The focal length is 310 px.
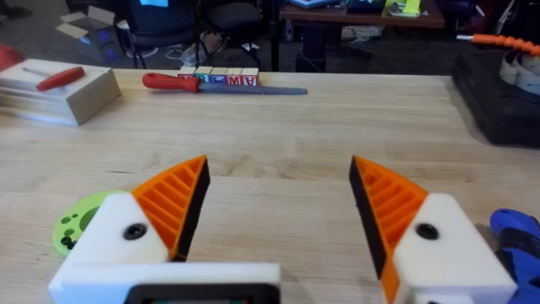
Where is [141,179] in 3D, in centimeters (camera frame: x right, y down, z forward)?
(-17.3, 4.1, 40.5)

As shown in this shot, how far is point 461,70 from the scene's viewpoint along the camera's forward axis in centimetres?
56.3

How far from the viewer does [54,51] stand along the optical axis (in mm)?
3240

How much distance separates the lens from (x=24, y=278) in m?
0.30

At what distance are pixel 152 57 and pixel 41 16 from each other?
250.3 cm

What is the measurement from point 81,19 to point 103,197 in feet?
11.12

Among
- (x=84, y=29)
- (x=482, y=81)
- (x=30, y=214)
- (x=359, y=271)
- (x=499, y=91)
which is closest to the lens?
(x=359, y=271)

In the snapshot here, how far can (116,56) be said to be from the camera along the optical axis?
3.01 meters

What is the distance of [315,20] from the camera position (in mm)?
1356

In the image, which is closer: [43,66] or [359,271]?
[359,271]

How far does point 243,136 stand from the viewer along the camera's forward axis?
47.5 cm

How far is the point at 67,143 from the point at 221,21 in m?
2.17

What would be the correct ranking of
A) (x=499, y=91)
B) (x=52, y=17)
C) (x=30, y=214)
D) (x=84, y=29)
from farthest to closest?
1. (x=52, y=17)
2. (x=84, y=29)
3. (x=499, y=91)
4. (x=30, y=214)

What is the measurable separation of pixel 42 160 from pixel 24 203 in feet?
0.27

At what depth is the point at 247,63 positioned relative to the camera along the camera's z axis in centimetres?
281.3

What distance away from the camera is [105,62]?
296.7 centimetres

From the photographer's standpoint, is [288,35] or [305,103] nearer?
[305,103]

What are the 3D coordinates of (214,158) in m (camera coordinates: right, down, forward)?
(-0.083, 0.015, 0.437)

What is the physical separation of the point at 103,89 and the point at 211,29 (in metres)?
2.08

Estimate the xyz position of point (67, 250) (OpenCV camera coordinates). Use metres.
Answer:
(-0.202, 0.101, 0.303)

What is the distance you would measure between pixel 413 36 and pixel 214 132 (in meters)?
3.46

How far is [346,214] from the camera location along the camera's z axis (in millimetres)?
357

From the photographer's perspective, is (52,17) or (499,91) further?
(52,17)
